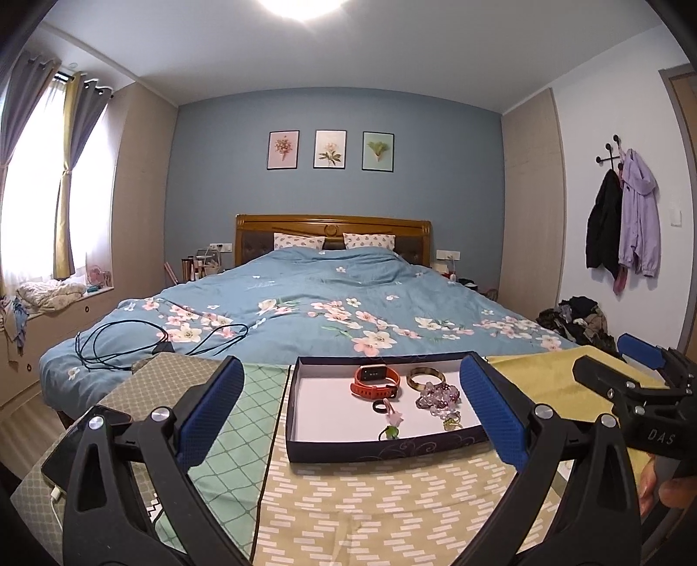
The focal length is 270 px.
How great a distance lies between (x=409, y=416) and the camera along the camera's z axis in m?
0.303

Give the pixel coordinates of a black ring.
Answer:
[379, 404]

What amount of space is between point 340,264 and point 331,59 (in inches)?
70.74

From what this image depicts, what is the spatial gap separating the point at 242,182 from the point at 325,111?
3.545 ft

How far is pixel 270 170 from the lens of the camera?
7.717ft

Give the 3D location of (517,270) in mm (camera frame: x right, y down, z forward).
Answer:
(1620, -103, 2272)

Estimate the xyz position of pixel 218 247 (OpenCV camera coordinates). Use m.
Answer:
(-1.330, -0.332, 2.443)

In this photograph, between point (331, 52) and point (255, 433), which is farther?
point (331, 52)

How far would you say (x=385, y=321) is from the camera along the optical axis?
3.093 ft

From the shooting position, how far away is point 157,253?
90.53 inches

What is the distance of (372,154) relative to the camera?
2359 mm

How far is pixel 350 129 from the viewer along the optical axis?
7.581ft

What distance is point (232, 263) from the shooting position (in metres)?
2.463

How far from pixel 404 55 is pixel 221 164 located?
201.1 centimetres

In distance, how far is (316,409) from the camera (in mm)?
313

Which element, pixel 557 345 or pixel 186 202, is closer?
pixel 557 345

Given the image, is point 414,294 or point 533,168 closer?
point 414,294

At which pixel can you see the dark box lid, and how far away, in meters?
(382, 451), 0.225 meters

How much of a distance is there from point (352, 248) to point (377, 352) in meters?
1.680
